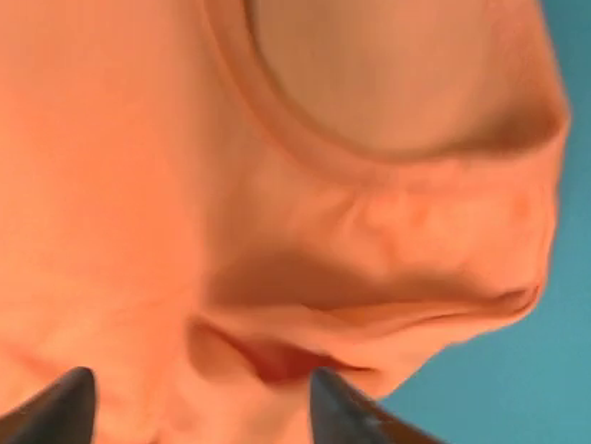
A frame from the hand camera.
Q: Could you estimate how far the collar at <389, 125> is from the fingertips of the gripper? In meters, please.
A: 0.108
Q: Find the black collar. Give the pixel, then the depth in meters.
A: Not in this picture
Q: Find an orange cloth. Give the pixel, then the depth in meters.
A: <43, 183>, 0.234 metres
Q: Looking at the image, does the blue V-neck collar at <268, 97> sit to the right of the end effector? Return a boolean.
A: Not in the image
